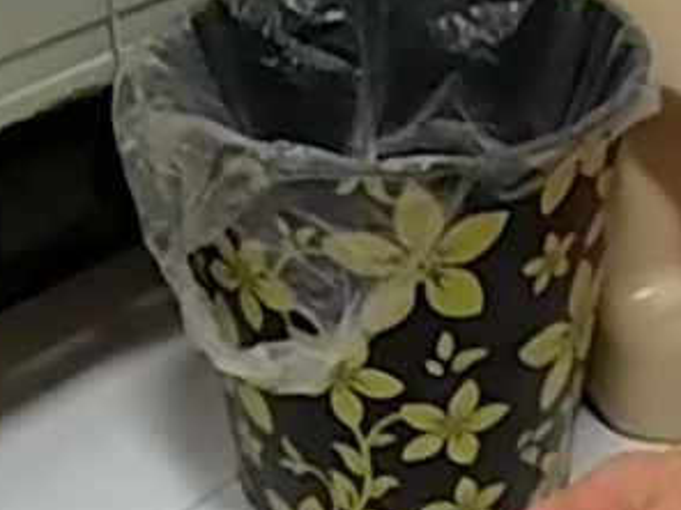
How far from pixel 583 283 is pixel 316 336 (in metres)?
0.136

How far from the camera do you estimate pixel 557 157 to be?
0.621 meters

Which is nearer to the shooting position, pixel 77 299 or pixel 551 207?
pixel 551 207

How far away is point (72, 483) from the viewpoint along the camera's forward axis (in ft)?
2.674

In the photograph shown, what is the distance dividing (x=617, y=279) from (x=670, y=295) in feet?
0.098

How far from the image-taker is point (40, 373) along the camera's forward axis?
94.3 cm

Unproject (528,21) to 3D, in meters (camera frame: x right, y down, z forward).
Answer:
(0.099, -0.123, 0.751)

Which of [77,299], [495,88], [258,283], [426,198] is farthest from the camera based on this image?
[77,299]

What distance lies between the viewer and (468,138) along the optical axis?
800 mm

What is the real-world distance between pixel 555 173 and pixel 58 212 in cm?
31.1

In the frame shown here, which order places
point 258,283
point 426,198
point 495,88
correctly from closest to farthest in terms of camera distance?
point 426,198, point 258,283, point 495,88

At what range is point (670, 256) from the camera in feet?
2.626

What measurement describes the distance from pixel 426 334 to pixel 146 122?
0.163 metres

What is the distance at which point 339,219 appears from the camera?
0.617m

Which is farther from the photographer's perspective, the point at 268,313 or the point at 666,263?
the point at 666,263

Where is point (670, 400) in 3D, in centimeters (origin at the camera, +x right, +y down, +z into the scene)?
(19.1, 8.4, 85.0)

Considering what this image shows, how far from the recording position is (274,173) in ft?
1.985

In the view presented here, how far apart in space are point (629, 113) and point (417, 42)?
6.73 inches

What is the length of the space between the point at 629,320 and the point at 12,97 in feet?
1.217

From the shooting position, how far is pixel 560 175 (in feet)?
2.045

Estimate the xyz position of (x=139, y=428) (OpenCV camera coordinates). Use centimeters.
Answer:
(-12.0, 10.4, 84.8)

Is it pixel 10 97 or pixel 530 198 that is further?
pixel 10 97

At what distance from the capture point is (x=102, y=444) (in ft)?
2.741
